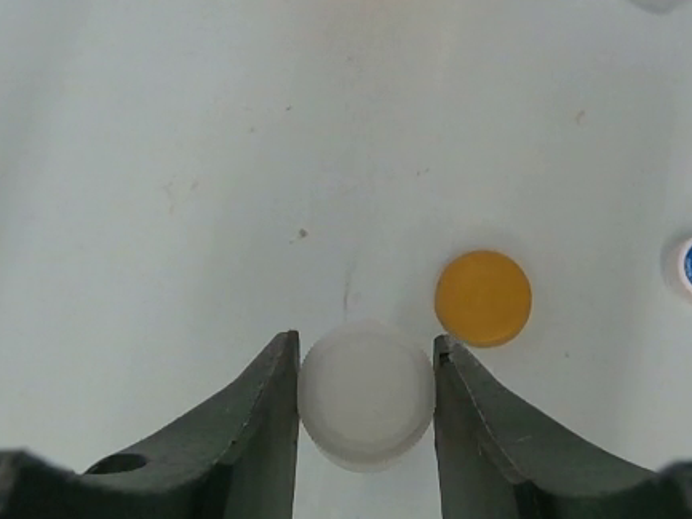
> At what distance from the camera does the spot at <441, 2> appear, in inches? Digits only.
11.6
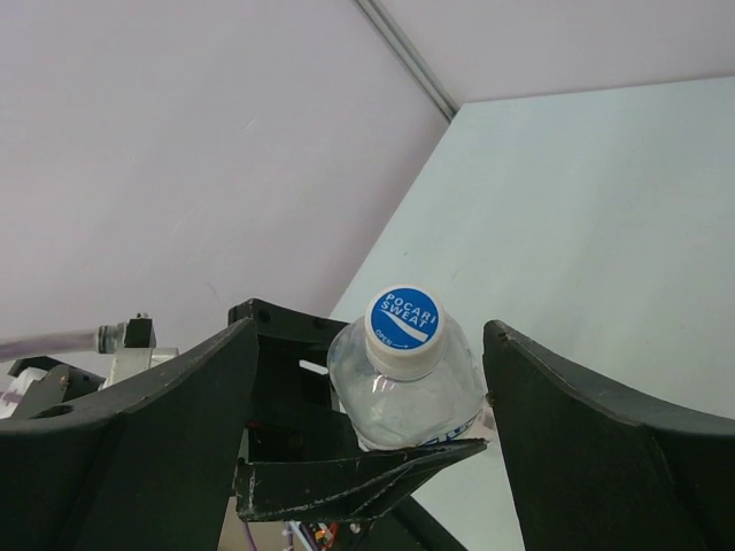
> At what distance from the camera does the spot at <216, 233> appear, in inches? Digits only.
32.0
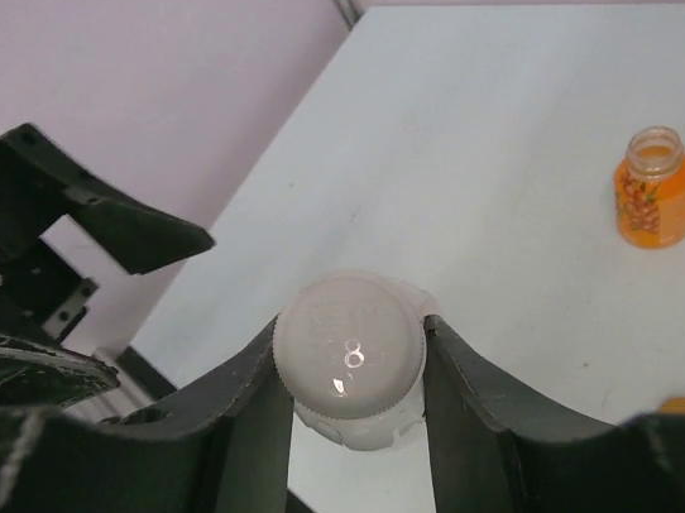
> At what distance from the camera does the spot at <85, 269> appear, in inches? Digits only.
28.5
